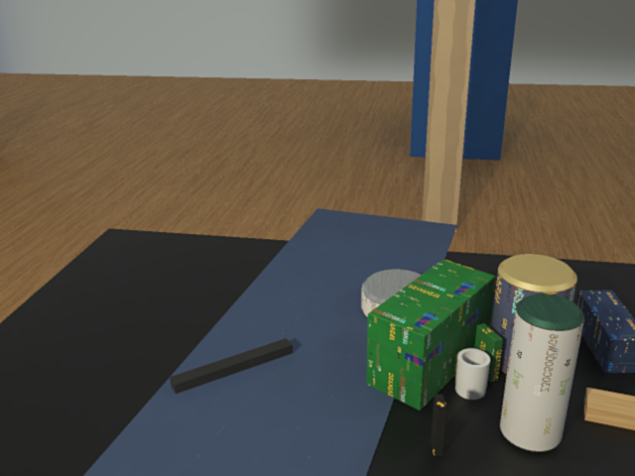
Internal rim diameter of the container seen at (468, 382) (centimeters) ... 2.3
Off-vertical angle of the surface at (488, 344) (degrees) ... 0
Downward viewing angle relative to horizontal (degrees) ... 26
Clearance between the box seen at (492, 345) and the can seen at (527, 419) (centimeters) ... 4.8
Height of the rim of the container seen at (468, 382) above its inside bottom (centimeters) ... 3.2
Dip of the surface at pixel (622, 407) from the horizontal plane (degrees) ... 0
